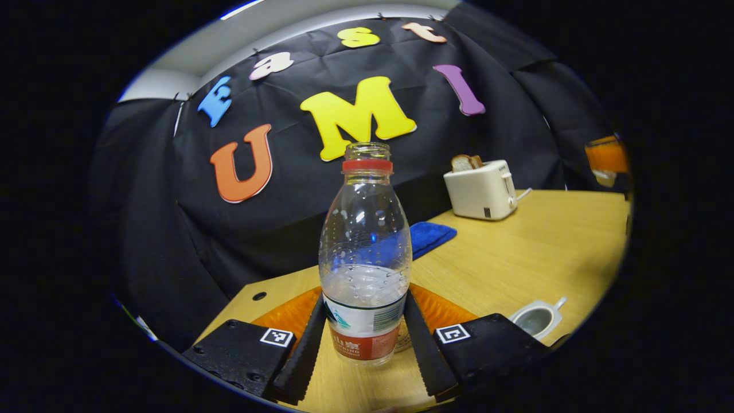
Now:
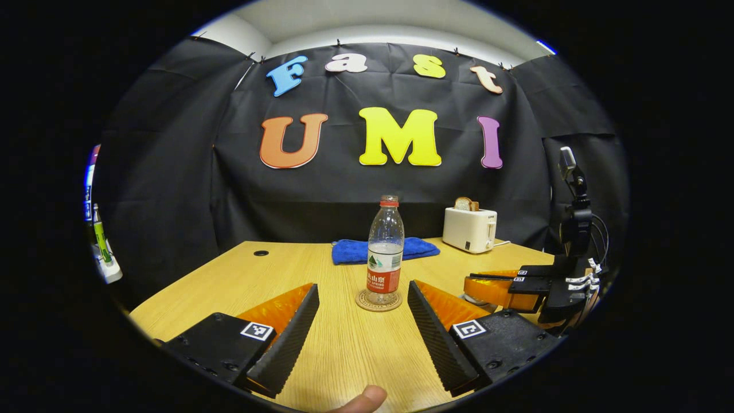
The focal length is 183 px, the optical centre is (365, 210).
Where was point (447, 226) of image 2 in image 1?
[454, 195]
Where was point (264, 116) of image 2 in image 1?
[209, 151]
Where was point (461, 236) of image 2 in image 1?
[476, 203]
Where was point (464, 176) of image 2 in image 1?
[449, 132]
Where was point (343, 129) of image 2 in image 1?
[292, 131]
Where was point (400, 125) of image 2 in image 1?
[351, 102]
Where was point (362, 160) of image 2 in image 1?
[325, 157]
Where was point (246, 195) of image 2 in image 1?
[226, 238]
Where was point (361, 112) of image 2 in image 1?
[303, 106]
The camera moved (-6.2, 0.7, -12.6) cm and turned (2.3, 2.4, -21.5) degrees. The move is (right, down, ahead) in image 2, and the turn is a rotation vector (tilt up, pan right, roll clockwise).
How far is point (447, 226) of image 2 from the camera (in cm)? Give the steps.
Same point in image 1: (454, 195)
Lens distortion: too large to triangulate
Depth by eye ~ 65.3 cm
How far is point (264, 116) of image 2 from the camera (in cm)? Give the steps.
Same point in image 1: (209, 151)
Lens distortion: too large to triangulate
Depth by eye ~ 61.9 cm
